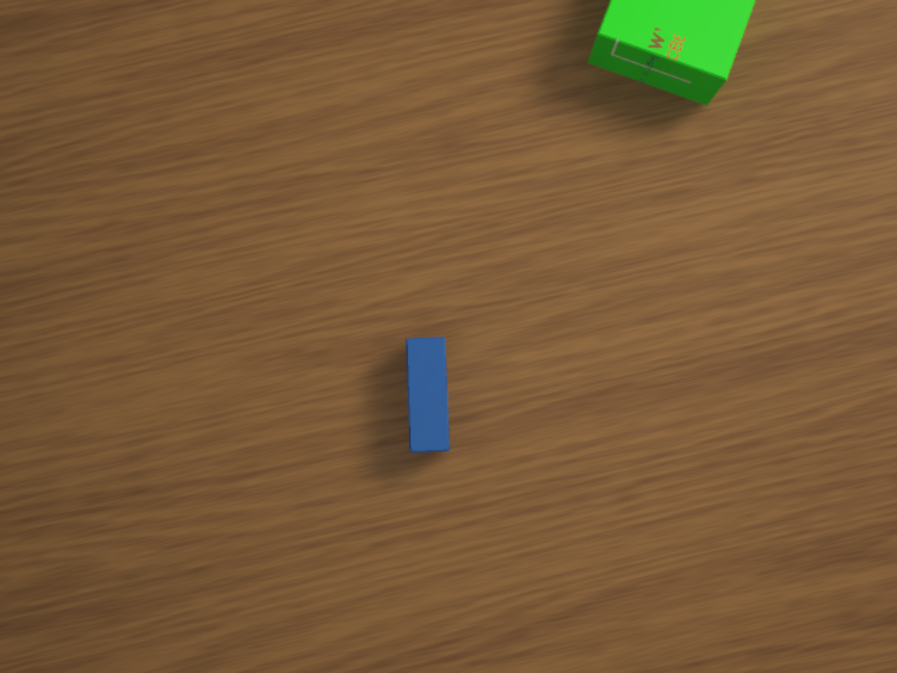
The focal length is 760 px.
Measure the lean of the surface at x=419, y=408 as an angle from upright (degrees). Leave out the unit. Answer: 90
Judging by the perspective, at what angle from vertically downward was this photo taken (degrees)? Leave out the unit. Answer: 7
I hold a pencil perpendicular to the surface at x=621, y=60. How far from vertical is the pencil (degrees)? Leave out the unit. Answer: 90
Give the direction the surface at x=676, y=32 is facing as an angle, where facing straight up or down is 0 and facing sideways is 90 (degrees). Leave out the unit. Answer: 0
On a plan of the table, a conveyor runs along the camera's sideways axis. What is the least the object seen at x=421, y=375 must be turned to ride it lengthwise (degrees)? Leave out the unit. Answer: 88
